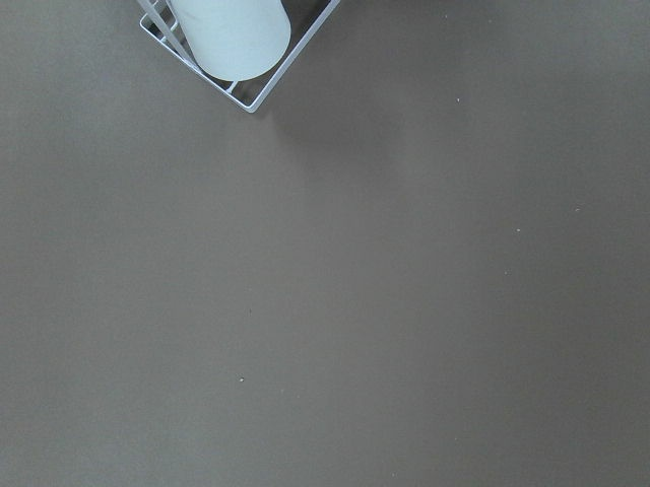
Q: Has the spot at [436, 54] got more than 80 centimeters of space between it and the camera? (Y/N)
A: N
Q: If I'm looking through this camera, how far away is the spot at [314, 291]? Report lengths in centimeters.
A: 43.6 centimeters
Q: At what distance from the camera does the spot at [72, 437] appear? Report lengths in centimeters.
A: 44.5 centimeters
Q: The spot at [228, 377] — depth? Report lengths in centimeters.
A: 43.8 centimeters
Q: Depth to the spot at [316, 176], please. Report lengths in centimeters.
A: 44.1 centimeters
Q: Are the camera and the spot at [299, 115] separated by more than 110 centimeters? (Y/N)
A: N
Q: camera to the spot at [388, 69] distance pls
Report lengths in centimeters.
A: 44.1 centimeters
